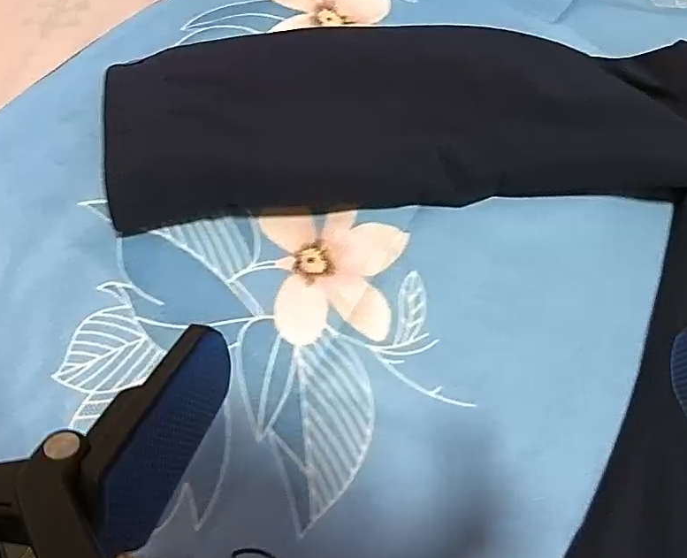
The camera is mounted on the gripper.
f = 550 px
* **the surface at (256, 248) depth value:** 0.270 metres
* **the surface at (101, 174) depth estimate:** 0.276 metres
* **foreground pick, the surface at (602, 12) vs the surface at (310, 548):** The surface at (310, 548)
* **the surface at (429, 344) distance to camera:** 0.255 metres
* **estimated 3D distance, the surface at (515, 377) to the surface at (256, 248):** 0.140 metres
